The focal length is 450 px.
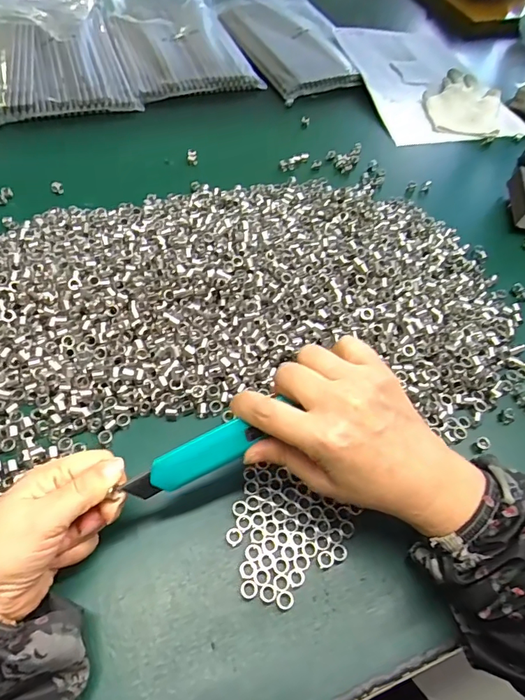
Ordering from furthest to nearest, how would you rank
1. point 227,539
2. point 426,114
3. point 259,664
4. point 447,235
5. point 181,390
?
point 426,114 → point 447,235 → point 181,390 → point 227,539 → point 259,664

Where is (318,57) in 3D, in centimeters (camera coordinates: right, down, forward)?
(8.4, -44.3, 68.2)

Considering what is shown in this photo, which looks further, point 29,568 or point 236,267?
point 236,267

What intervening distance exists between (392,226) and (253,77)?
352 millimetres

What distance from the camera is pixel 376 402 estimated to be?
0.258 metres

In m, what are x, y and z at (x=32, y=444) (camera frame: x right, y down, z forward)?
(-0.168, 0.069, 0.329)

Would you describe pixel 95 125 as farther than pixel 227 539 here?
Yes

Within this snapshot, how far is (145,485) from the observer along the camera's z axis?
0.886ft

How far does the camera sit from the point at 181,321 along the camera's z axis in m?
0.378

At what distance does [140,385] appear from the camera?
14.01 inches

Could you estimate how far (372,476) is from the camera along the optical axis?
0.245 meters

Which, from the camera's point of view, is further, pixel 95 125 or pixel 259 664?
pixel 95 125

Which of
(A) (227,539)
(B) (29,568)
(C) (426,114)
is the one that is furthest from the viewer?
(C) (426,114)

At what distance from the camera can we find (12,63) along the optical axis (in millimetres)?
626

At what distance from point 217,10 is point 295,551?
854mm

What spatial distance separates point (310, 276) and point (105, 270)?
0.185 meters

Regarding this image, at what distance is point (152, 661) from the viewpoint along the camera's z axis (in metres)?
0.266

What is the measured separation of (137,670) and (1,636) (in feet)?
0.264

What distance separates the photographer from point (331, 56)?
688mm

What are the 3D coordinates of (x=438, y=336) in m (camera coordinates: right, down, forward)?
(0.156, -0.012, 0.398)

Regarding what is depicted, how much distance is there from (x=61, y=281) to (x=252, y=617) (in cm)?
30.7

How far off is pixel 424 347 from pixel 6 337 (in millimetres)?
351

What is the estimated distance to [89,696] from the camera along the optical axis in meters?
0.253
